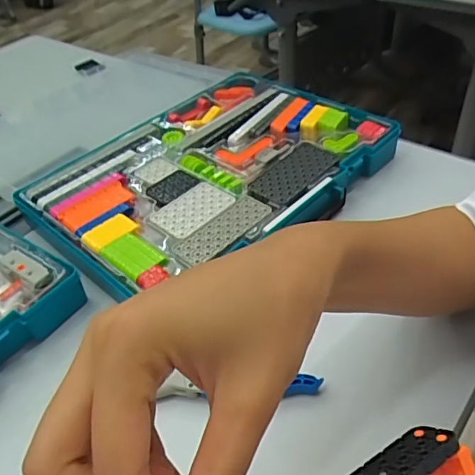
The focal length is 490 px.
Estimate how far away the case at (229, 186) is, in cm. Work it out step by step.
Edges: (74, 266), (365, 111)
Real size ≈ 36.1 cm
Size in pixels = √((365 - 74)² + (266 - 111)²) = 330 px
Depth = focal length × real size / size in pixels = 490 × 36.1 / 330 = 53.6 cm
